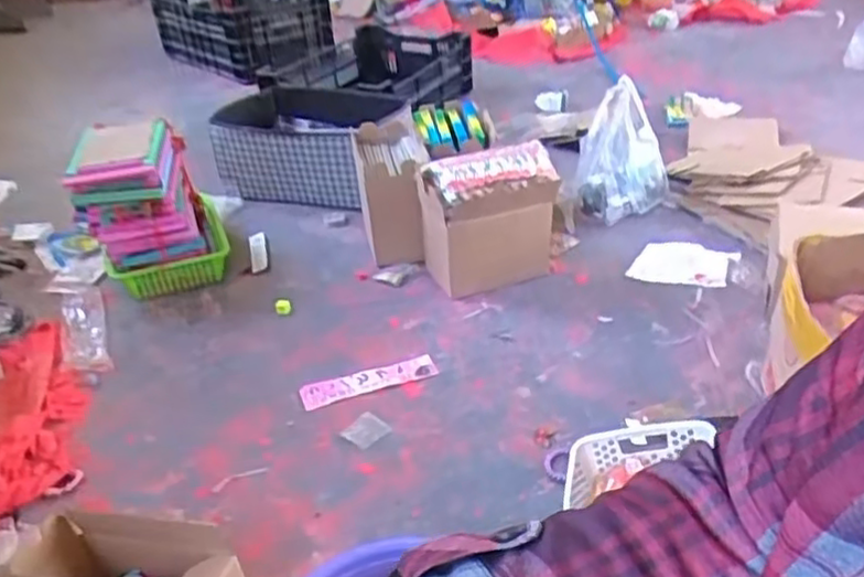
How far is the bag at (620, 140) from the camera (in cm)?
172.9
